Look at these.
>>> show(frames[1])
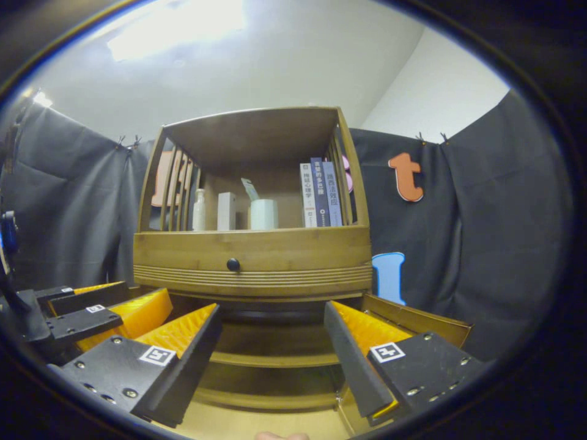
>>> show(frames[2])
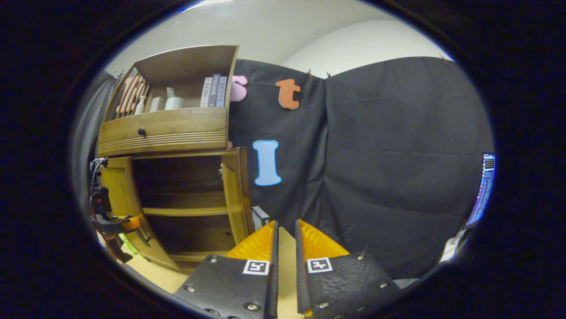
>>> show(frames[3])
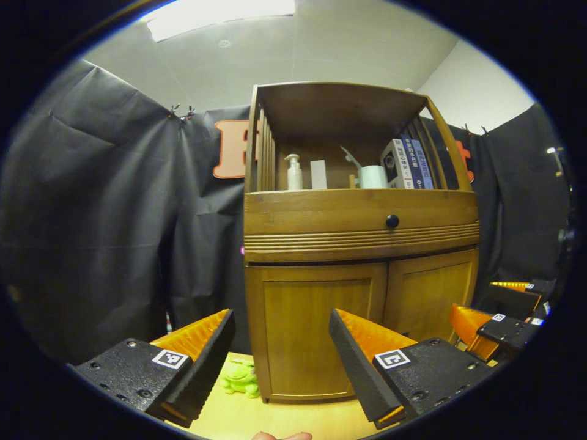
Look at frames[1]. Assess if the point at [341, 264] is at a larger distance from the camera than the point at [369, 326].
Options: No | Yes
Yes
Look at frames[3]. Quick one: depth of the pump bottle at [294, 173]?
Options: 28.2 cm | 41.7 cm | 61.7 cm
61.7 cm
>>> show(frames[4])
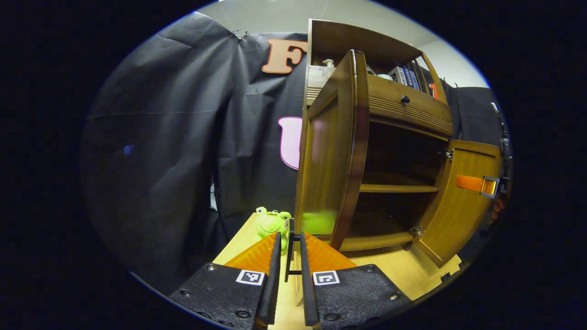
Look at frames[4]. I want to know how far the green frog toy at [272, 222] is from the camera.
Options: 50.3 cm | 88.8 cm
50.3 cm
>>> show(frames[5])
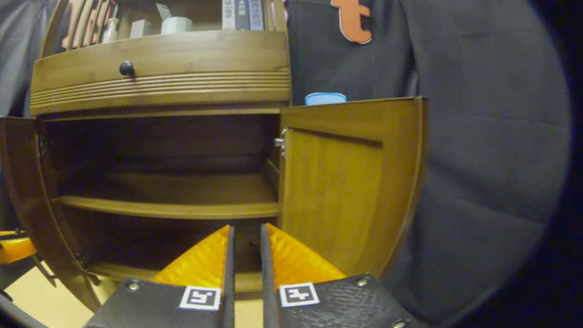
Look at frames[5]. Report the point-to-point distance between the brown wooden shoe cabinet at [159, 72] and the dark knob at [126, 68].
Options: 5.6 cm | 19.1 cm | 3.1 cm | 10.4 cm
5.6 cm
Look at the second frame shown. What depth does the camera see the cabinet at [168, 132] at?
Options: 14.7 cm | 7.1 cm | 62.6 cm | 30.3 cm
30.3 cm
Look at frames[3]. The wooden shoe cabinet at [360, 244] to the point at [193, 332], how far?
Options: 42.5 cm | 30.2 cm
30.2 cm
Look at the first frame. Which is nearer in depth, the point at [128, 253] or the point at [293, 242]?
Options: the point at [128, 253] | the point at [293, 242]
the point at [293, 242]
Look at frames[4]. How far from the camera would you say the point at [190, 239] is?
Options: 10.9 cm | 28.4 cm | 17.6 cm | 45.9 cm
45.9 cm
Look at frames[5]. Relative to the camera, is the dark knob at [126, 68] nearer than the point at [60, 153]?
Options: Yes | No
Yes
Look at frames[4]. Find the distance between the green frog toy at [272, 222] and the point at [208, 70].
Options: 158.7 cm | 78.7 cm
78.7 cm
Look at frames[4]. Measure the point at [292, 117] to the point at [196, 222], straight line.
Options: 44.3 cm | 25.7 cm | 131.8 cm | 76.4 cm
76.4 cm
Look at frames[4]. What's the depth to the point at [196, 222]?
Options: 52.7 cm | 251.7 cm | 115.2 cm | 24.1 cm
52.7 cm
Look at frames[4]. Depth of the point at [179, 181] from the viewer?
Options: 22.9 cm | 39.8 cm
39.8 cm
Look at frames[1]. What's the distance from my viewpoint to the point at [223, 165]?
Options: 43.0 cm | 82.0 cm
82.0 cm
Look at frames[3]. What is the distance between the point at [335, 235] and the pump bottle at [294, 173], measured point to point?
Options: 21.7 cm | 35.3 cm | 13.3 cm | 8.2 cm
35.3 cm
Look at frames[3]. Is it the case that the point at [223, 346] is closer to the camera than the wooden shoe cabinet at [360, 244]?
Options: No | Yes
Yes
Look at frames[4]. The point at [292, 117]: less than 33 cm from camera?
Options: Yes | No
No
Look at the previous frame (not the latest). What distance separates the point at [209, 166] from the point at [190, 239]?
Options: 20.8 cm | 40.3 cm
40.3 cm
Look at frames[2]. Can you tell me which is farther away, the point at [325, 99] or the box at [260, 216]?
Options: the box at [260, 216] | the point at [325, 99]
the point at [325, 99]
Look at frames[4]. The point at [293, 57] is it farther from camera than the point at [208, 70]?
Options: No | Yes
Yes
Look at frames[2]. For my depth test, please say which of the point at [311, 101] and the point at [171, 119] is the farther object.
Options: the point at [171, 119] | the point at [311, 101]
the point at [311, 101]
